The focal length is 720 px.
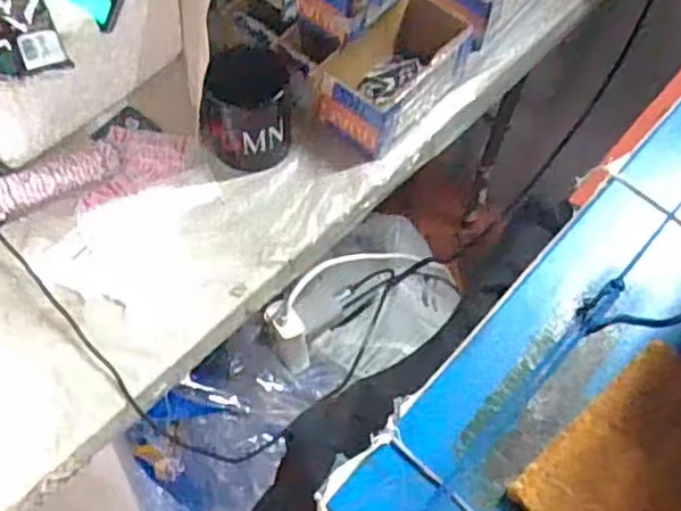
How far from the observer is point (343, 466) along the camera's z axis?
0.409 meters

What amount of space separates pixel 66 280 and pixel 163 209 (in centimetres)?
11.1

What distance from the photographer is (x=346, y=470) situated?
40.8cm

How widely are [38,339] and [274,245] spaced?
0.226 meters

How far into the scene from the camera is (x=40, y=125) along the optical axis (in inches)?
28.10

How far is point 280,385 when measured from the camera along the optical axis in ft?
2.583

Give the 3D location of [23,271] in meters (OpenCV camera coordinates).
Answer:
(-0.293, 0.015, 0.675)

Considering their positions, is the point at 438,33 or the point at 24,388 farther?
the point at 438,33

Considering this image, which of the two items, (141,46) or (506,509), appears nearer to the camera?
(506,509)

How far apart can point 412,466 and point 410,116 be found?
0.450 m

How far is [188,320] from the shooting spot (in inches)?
25.89

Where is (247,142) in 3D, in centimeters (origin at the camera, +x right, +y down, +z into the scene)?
(-9.0, -10.9, 70.2)

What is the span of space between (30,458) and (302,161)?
1.215ft

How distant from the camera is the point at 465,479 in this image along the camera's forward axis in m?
0.403

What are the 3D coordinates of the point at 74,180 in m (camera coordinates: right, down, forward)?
(-0.258, -0.073, 0.709)

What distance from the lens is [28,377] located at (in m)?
0.624

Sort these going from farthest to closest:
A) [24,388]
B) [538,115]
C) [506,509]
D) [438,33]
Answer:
[538,115], [438,33], [24,388], [506,509]

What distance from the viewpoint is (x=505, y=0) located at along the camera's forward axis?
32.12 inches

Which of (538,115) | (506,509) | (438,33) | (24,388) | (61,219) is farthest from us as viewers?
(538,115)

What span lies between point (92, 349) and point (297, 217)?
0.223 metres

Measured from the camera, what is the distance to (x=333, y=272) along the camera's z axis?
2.947ft

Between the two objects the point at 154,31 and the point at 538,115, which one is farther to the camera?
the point at 538,115

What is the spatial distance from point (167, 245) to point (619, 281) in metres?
0.414
